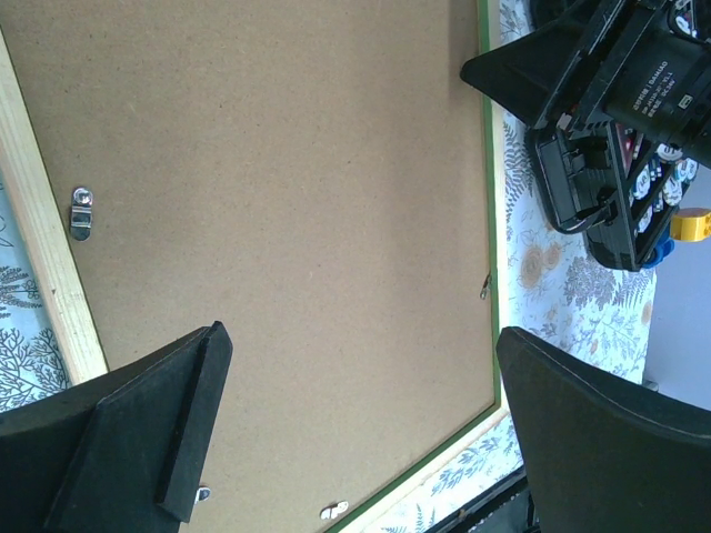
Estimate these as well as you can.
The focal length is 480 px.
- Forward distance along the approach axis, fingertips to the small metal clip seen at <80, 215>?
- 7 centimetres
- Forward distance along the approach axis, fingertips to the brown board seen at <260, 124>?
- 15 centimetres
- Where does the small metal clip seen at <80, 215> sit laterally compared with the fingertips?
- Left by 13 centimetres
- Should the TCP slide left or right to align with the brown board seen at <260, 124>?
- Left
